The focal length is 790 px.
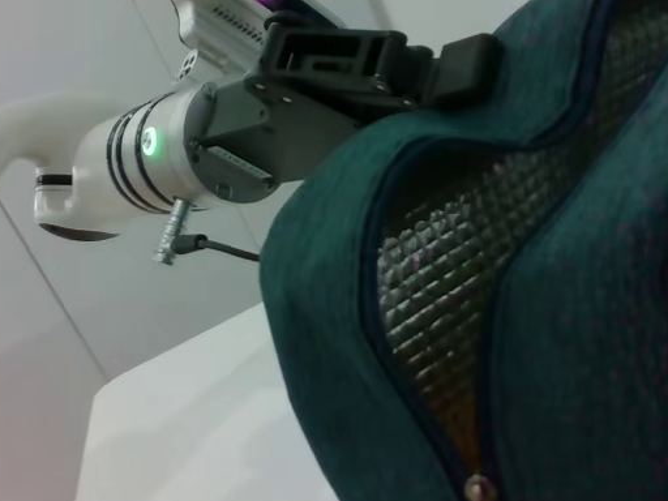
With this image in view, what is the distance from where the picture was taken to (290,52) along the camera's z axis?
10.12 inches

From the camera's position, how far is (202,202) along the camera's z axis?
0.352 metres

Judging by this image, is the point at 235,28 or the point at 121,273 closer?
the point at 235,28

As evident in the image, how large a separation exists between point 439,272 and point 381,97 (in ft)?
0.274

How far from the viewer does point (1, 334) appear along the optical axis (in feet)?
4.368

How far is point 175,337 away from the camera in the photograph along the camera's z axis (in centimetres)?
135.9

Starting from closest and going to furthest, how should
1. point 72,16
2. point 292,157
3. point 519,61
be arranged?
1. point 519,61
2. point 292,157
3. point 72,16

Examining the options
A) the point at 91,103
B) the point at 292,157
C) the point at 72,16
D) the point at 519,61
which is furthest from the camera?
the point at 72,16

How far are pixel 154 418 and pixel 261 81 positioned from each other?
1.294 ft

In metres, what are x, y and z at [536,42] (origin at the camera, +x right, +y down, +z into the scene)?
(0.053, -0.054, 0.207)

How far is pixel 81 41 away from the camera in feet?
4.258

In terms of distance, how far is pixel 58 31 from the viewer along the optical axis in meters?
1.290

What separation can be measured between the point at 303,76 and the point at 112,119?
183mm

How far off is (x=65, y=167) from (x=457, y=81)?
0.272 meters

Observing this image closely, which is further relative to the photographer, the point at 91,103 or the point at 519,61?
the point at 91,103

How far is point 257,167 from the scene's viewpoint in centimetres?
33.7

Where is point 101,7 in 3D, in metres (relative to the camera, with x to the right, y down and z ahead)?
(-0.382, -0.400, 1.292)

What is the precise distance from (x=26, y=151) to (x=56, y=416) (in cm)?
103.7

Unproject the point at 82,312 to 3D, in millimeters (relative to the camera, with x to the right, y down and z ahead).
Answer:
(-424, 104, 1336)

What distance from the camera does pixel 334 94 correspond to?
0.825ft

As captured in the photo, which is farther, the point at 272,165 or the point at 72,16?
the point at 72,16

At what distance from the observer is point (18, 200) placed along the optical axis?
1.282 meters

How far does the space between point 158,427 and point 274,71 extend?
1.260 ft
